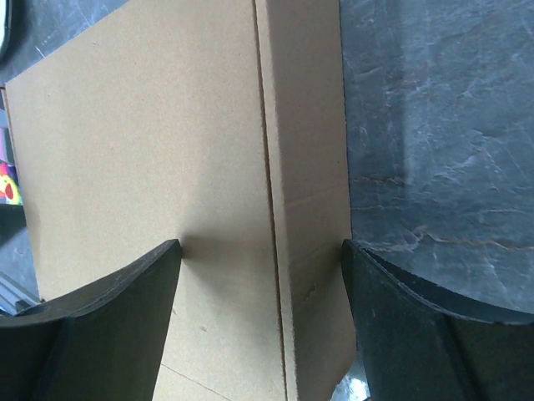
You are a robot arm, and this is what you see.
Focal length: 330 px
[request] How far does the TCP still need to travel forward to reach the level of the box at (151, 142)? (in centimeters) Reply in plain English.
[reply] 3.8 centimetres.
[request] Is the closest approach of the TCP's axis to the box at (151, 142) within 3 centimetres? (Y/N)
[reply] N.
